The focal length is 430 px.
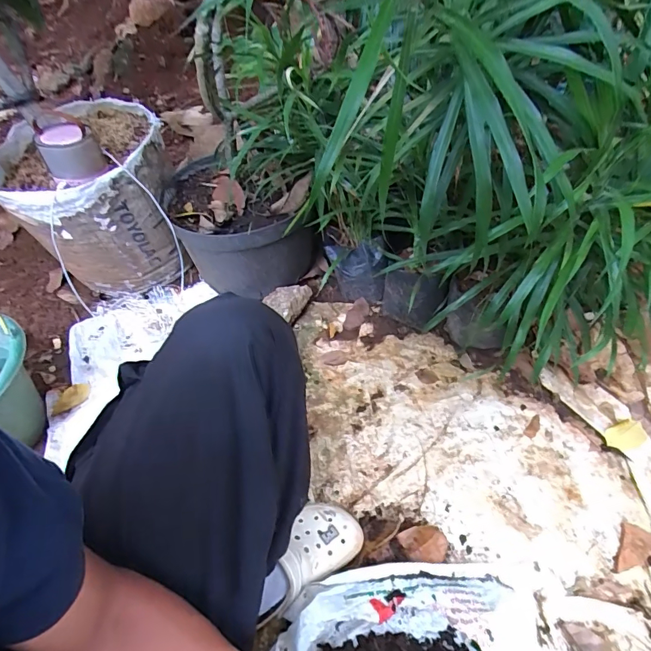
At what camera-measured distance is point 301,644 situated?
511 mm

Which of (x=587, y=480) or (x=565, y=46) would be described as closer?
(x=565, y=46)

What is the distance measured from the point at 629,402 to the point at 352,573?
0.565m

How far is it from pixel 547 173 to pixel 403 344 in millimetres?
514

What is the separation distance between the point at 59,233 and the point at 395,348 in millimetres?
691

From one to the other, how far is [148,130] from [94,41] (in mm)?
807

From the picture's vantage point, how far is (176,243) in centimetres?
92.7

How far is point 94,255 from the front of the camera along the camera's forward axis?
871mm

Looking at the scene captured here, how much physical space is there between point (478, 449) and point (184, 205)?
2.453 feet

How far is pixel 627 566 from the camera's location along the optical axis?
0.592 meters

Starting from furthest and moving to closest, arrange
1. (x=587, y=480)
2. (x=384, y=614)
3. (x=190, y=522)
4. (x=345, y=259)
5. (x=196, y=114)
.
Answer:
(x=196, y=114)
(x=345, y=259)
(x=587, y=480)
(x=384, y=614)
(x=190, y=522)

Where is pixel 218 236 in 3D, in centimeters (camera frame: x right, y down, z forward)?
(-19.8, -16.5, 79.5)

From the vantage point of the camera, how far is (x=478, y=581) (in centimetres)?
58.9

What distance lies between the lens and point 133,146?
0.818m

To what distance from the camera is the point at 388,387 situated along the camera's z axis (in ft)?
2.645

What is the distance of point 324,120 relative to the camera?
2.444ft

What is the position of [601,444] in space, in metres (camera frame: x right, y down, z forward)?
(0.451, 0.195, 0.699)

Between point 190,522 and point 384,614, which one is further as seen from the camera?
point 384,614

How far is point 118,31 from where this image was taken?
1.213m

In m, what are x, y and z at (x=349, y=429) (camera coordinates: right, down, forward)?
(0.043, 0.184, 0.758)

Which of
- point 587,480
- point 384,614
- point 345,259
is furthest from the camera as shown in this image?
point 345,259

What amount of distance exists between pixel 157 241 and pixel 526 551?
869 mm

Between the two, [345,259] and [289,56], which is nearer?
[289,56]
